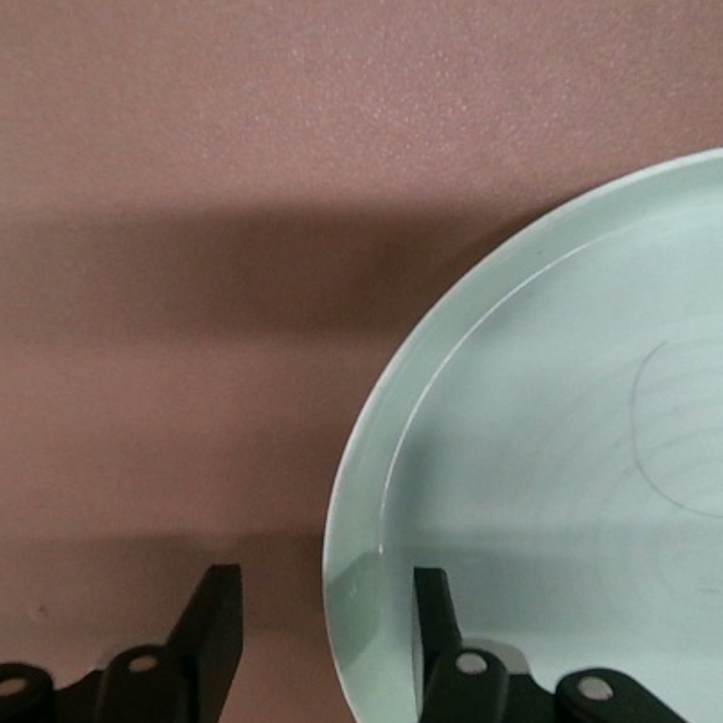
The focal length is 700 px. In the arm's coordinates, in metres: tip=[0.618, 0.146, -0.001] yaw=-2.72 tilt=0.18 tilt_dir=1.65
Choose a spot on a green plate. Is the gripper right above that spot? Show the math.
Green plate: pixel (687, 481)
Where the gripper would land: (325, 607)
Offset right in the image ≈ 0.082 m
Offset up in the image ≈ 0.032 m
Image right, in the arm's axes = (cos(yaw), sin(yaw)) = (cos(-2.72), sin(-2.72)) = (-0.912, -0.409)
Image up, in the arm's axes = (-sin(yaw), cos(yaw)) = (0.409, -0.912)
Move = offset right × image right + offset up × image up = 0.082 × (-0.912, -0.409) + 0.032 × (0.409, -0.912) = (-0.062, -0.063) m
Goal = tip + move = (0.618, 0.146) + (-0.062, -0.063) = (0.556, 0.083) m
Length of the move = √((-0.062)² + (-0.063)²) = 0.088 m
Lined up (within 0.02 m)? 0.088 ≥ 0.02, so no
